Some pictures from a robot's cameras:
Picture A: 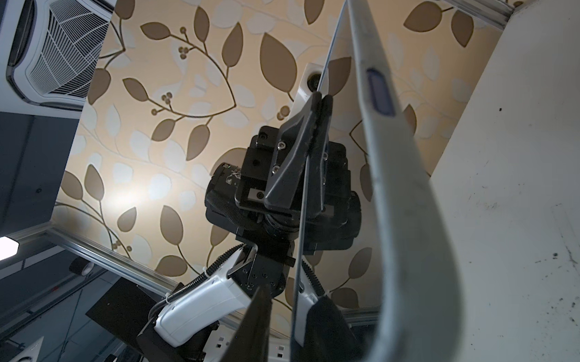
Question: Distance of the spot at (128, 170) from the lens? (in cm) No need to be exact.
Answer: 67 cm, roughly.

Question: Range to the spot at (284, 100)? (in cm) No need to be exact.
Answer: It's about 61 cm away.

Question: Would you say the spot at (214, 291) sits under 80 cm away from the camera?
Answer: yes

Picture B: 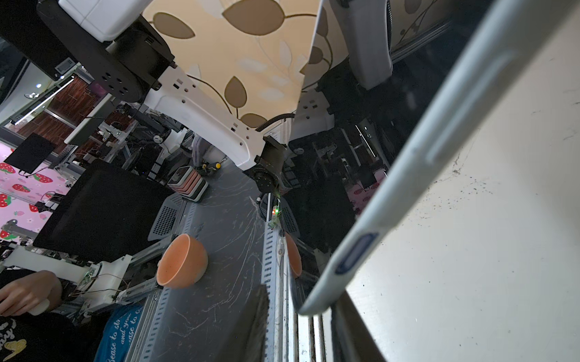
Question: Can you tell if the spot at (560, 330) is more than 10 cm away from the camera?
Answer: yes

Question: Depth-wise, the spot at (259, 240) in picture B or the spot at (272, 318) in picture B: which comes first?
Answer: The closer one is the spot at (272, 318) in picture B.

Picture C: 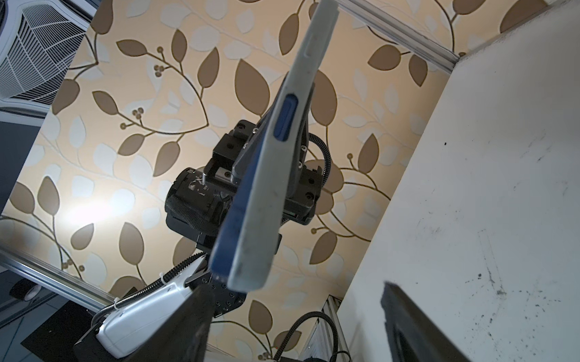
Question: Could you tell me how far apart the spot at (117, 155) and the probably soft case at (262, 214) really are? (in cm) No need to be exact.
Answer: 74 cm

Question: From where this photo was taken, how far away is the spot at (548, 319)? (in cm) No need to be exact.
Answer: Close to 22 cm.

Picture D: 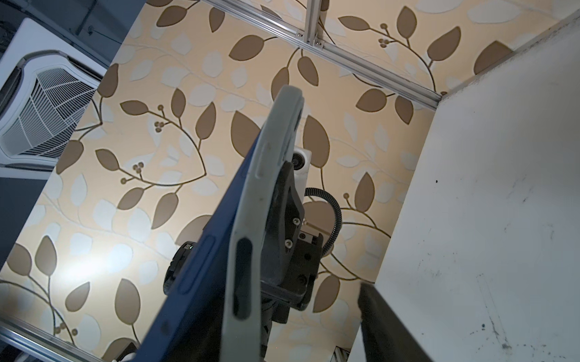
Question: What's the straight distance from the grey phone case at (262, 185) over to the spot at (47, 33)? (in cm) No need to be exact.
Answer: It's about 203 cm.

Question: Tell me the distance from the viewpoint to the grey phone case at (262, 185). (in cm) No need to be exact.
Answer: The grey phone case at (262, 185) sits about 9 cm away.

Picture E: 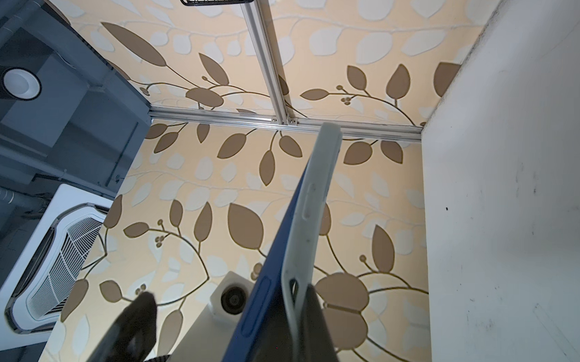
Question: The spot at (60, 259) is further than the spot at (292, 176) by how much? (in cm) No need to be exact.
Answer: by 83 cm

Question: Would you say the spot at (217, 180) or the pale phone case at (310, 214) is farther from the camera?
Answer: Probably the spot at (217, 180).

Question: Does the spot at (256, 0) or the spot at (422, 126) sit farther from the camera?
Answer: The spot at (422, 126), it's more distant.

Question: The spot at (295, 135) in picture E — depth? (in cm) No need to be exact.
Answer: 75 cm.

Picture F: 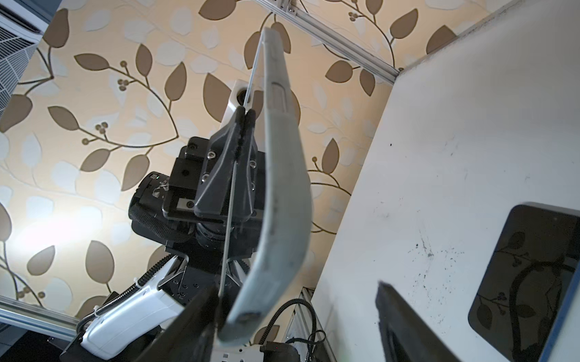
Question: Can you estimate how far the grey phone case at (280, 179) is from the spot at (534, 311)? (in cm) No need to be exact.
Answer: 31 cm or so.

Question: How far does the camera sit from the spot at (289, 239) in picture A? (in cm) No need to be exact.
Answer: I'd estimate 27 cm.

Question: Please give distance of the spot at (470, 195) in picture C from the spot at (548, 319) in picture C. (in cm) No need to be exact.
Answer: My estimate is 18 cm.

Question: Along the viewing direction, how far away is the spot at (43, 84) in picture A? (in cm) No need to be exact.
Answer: Estimated at 141 cm.

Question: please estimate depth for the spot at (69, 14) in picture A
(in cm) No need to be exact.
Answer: It's 136 cm away.

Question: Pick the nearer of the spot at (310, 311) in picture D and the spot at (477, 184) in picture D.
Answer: The spot at (477, 184) in picture D is closer.

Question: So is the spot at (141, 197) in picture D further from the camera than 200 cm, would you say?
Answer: no

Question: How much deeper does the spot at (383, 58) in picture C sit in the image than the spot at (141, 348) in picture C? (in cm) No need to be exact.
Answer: Approximately 57 cm.

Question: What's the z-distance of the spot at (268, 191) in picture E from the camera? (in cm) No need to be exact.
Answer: Roughly 70 cm.

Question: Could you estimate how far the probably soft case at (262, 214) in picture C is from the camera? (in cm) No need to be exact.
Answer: The depth is 7 cm.

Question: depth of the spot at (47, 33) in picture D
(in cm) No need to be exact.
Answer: I'd say 132 cm.

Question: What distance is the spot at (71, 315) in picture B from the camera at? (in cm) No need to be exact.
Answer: It's about 81 cm away.

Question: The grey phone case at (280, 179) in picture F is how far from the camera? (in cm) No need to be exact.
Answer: That's 6 cm.

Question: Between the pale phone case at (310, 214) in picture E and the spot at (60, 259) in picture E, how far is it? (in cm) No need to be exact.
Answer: About 211 cm, straight-line.

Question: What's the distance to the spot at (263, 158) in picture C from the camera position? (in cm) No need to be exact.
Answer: Its depth is about 8 cm.

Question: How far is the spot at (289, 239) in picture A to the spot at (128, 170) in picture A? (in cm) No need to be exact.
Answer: It comes to 62 cm.

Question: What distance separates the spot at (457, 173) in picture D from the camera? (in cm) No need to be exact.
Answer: Maybe 44 cm.

